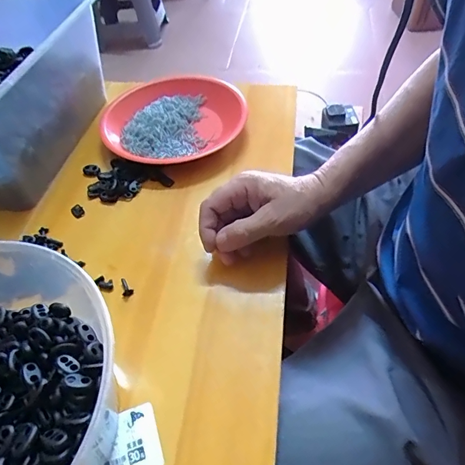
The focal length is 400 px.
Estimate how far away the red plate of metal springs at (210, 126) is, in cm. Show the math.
Endpoints: (100, 135), (247, 106)
True size: about 20.6 cm
Size in pixels = sqrt((247 - 100)^2 + (135 - 106)^2) = 150 px
Depth = focal length * true size / size in pixels = 400 * 20.6 / 150 = 54.9 cm
